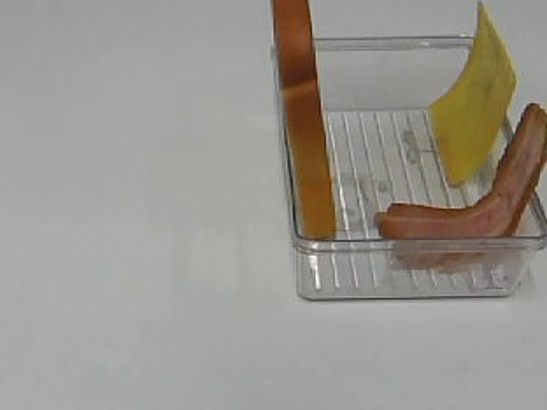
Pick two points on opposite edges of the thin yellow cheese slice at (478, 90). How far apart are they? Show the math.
Actual size ≈ 8.4 cm
Opposite edges: (443, 168), (501, 40)
Size in the image = √((501 - 443)² + (168 - 40)²) = 141 px
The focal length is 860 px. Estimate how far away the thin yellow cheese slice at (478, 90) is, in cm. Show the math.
Distance = focal length · actual size / size in the image = 860 · 8.4 / 141 = 51.2 cm
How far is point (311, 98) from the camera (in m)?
0.437
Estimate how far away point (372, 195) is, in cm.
53.9
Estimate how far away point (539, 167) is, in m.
0.457
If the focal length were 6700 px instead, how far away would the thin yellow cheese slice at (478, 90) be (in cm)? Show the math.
Distance = focal length · actual size / size in the image = 6700 · 8.4 / 141 = 399.1 cm
